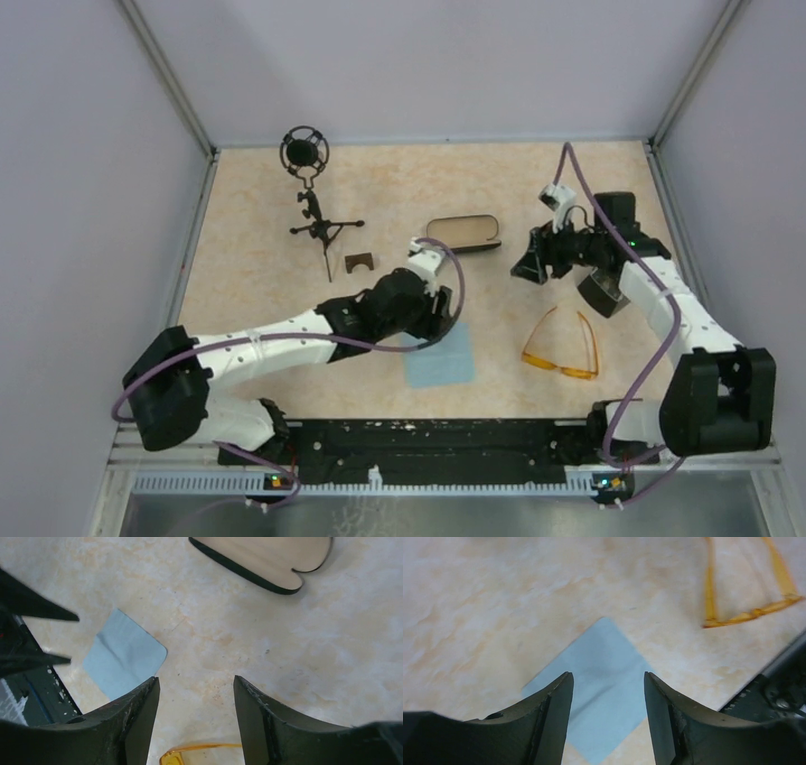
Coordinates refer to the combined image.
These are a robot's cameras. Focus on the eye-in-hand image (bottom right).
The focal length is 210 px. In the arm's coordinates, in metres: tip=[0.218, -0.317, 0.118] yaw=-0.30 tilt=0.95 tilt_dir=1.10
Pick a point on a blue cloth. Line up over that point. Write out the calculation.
Blue cloth: at (602, 651)
Going straight down, the gripper lands at: (586, 672)
Error right in the image ≈ 0.019 m
Error up in the image ≈ 0.026 m
Image right, in the arm's axes = (cos(yaw), sin(yaw)) = (cos(-0.30), sin(-0.30)) = (0.955, -0.296)
Image up, in the arm's axes = (-sin(yaw), cos(yaw)) = (0.296, 0.955)
Move = error right × image right + error up × image up = 0.019 × (0.955, -0.296) + 0.026 × (0.296, 0.955) = (0.026, 0.019) m
New position = tip + move = (0.218, -0.317) + (0.026, 0.019) = (0.244, -0.298) m
Length of the move = √(0.026² + 0.019²) = 0.032 m
Lined up already (within 0.02 m)? 0.032 ≥ 0.02, so no
